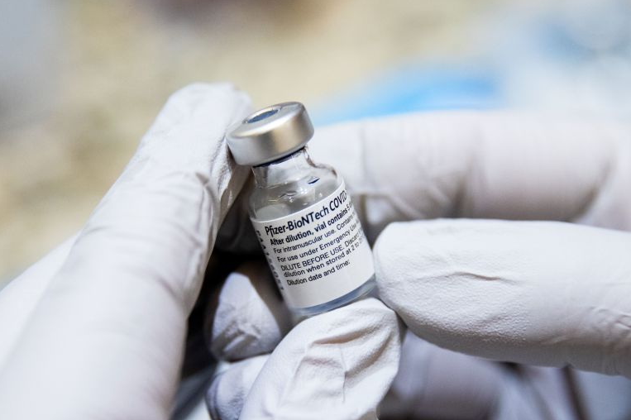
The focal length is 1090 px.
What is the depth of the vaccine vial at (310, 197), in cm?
17.5
